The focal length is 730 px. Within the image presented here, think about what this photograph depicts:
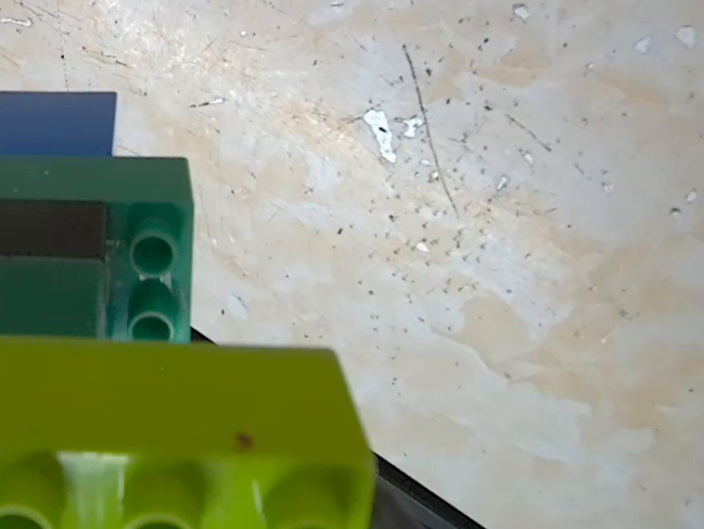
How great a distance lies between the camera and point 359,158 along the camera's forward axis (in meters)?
0.315

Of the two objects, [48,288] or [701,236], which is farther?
[701,236]

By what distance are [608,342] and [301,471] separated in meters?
0.262

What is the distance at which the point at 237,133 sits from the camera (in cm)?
31.8

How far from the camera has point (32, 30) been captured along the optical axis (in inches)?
12.17

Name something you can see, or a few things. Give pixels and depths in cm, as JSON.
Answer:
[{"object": "top brick", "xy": [94, 412], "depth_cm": 8.5}]

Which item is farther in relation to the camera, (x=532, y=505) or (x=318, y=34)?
(x=532, y=505)

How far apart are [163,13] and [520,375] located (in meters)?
0.200

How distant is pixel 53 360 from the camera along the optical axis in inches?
3.49

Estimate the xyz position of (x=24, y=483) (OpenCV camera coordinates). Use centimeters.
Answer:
(-3.5, 2.3, 7.9)

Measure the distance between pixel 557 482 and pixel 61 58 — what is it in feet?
0.888

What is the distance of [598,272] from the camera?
321mm

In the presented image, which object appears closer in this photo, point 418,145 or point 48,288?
point 48,288

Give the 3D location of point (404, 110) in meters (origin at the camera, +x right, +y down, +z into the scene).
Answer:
(0.019, -0.056, 0.302)

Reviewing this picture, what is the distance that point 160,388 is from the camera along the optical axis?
0.090m

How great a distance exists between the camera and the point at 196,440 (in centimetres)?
8.6

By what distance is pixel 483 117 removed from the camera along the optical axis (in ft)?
0.981

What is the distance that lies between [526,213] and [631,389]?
0.246 ft
